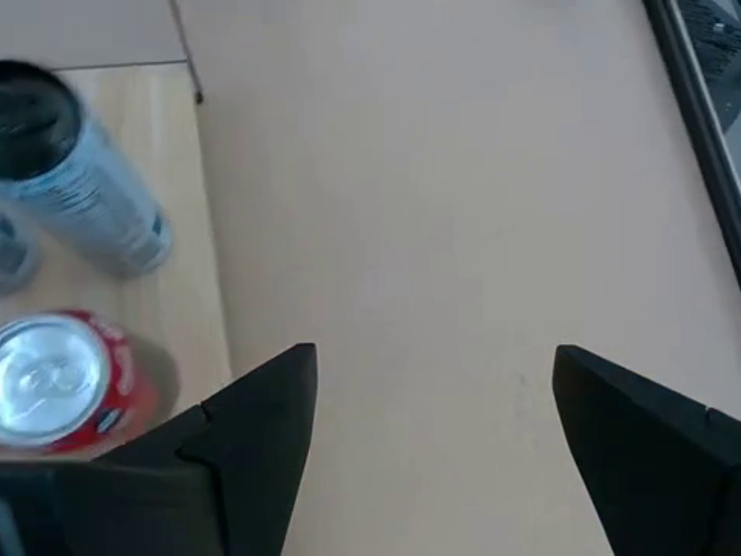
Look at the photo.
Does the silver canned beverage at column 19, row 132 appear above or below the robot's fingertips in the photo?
Above
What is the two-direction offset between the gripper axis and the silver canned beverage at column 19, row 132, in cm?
Left 15.6 cm, up 4.2 cm
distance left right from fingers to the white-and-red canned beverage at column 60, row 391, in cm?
Left 14.3 cm
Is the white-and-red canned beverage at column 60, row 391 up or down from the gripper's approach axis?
Down
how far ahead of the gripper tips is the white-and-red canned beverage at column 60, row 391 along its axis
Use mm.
76 mm
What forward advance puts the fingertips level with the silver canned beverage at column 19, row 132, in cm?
10.7 cm
